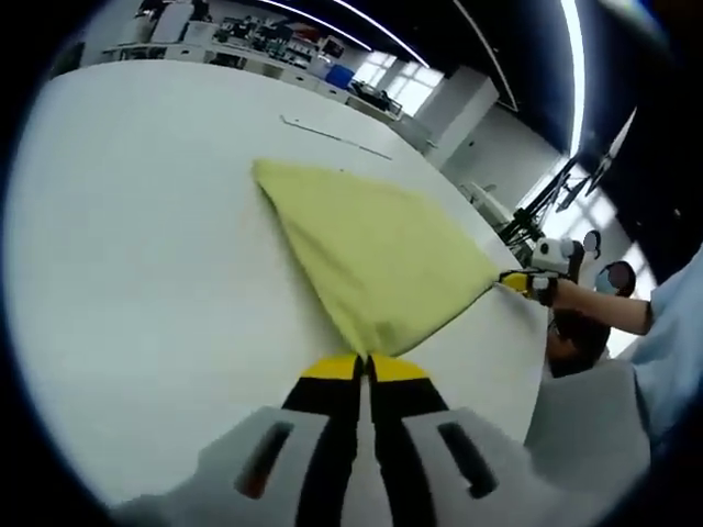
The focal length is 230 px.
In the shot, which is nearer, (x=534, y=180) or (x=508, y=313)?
(x=508, y=313)

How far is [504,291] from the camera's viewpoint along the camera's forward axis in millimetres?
383

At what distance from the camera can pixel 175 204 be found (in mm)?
132

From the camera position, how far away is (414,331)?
0.579 ft

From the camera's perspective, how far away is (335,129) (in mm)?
474

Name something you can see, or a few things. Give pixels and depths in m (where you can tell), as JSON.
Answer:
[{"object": "white table", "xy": [132, 220]}, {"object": "yellow garment", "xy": [368, 247], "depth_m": 0.210}]

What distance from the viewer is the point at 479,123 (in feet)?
12.728

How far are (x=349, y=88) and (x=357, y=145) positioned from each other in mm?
2355

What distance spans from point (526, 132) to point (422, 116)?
7.354 feet

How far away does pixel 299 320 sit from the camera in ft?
0.444

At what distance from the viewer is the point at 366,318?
153 millimetres

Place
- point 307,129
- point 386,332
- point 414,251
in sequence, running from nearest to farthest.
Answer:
point 386,332, point 414,251, point 307,129

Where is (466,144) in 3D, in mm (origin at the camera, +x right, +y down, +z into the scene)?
(2241, -2439, 4162)

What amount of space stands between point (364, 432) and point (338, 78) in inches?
107.16

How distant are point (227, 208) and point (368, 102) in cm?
292.1

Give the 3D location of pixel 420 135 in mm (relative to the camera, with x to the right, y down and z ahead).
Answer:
(743, -1560, 2585)

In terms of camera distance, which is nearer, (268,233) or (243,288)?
(243,288)

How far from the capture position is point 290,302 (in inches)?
5.52
